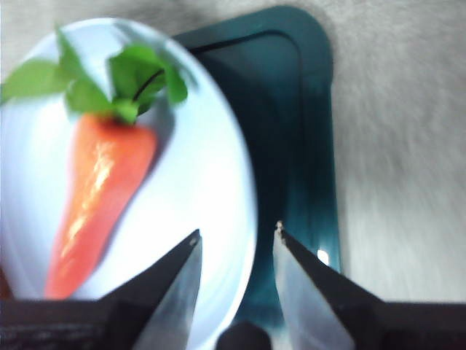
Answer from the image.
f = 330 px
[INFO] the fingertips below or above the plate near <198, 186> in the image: below
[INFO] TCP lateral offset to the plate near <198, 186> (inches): left: 1
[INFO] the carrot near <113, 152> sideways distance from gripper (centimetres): left: 6
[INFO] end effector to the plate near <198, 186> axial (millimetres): 66
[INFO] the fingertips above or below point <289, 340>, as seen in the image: above
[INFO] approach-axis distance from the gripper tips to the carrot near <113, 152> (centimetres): 5
